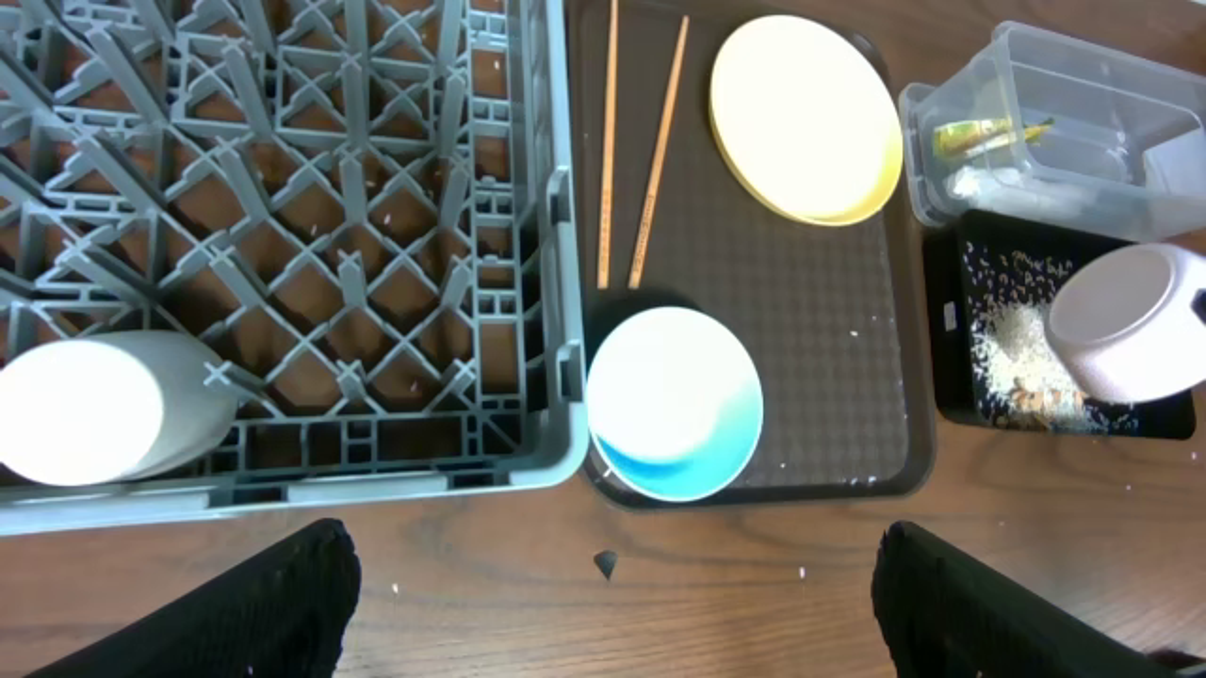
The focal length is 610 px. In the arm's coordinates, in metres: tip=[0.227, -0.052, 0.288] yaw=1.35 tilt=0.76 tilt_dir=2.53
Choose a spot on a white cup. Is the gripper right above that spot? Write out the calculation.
White cup: pixel (115, 415)
Going straight down, the gripper lands at: (437, 500)
Gap right in the image ~ -0.134 m
Gap up in the image ~ 0.036 m
Image right, in the arm's axes = (cos(yaw), sin(yaw)) = (cos(1.35), sin(1.35)) = (0.219, 0.976)
Image up, in the arm's axes = (-sin(yaw), cos(yaw)) = (-0.976, 0.219)
Move = gap right * image right + gap up * image up = -0.134 * (0.219, 0.976) + 0.036 * (-0.976, 0.219) = (-0.064, -0.123) m
Goal = tip + move = (0.227, -0.052) + (-0.064, -0.123) = (0.163, -0.175) m
Distance to move = sqrt((-0.064)**2 + (-0.123)**2) = 0.139 m
Lined up (within 0.02 m)? 0.139 >= 0.02, so no
